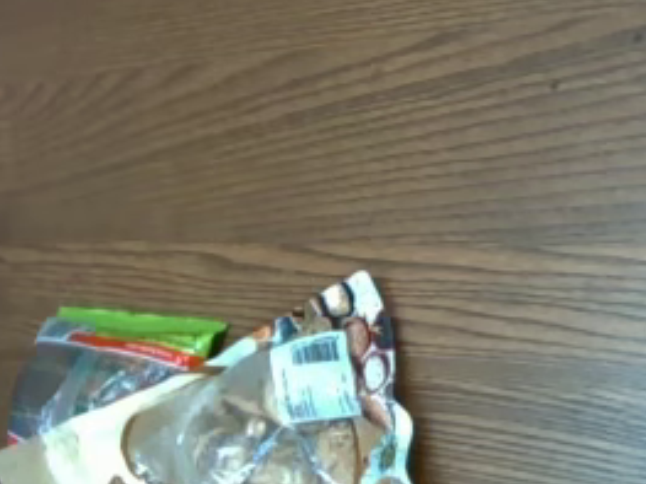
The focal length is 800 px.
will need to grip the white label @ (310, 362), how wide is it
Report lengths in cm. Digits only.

4.0

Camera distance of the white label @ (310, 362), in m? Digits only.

0.403

